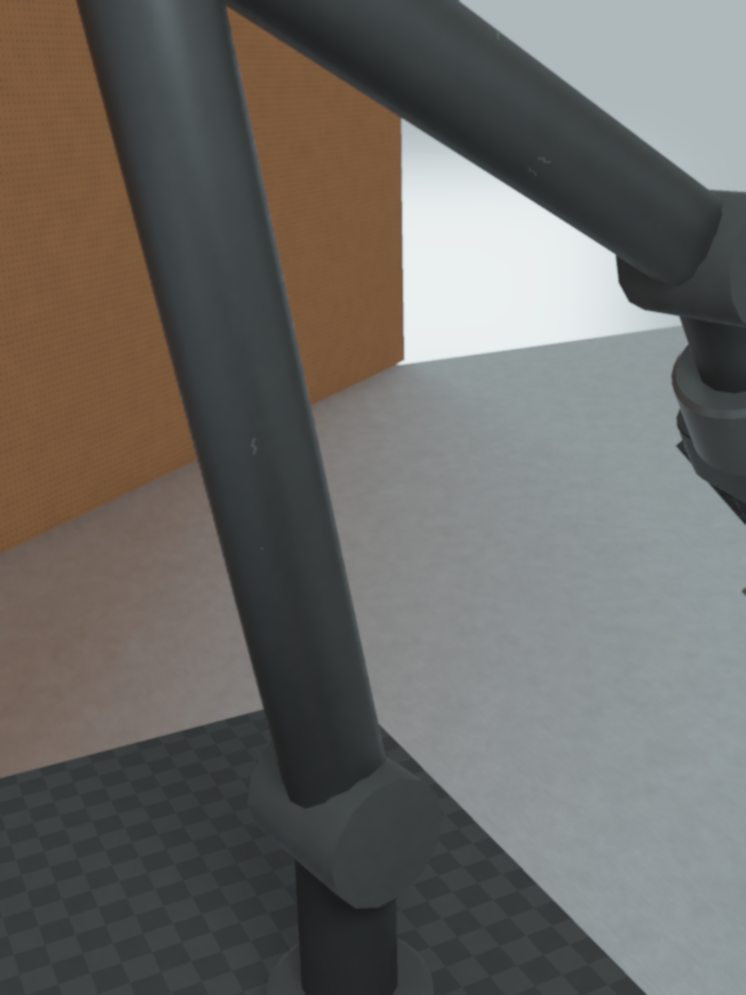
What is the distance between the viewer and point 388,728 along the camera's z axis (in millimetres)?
2290

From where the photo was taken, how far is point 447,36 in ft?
1.332

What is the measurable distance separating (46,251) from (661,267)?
292.2 cm

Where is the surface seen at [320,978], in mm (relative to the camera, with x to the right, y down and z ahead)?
(-24, 216, 523)

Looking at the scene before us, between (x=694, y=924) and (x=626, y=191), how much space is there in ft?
5.007

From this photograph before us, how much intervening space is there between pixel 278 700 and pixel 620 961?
1398mm

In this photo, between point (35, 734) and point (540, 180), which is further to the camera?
point (35, 734)

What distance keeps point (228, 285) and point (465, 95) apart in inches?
4.51

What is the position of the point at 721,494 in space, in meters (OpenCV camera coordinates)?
(0.214, -0.002, 0.717)

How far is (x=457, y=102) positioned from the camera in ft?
1.382

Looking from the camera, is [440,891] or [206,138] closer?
[206,138]

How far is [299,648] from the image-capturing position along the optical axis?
17.74 inches

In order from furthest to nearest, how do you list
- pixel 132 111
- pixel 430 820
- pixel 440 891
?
pixel 440 891 → pixel 430 820 → pixel 132 111

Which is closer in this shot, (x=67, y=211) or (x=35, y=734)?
(x=35, y=734)

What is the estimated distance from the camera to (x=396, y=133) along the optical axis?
4.917m

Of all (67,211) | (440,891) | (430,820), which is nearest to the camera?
(430,820)

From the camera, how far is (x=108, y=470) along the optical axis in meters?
3.551

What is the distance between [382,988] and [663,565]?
2.602m

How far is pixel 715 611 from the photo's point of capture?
2751 millimetres

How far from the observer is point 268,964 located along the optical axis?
1.987 feet

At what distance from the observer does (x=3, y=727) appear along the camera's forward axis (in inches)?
91.65

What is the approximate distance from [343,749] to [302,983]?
139mm

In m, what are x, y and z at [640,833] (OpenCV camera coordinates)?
(0.448, 0.562, 1.955)
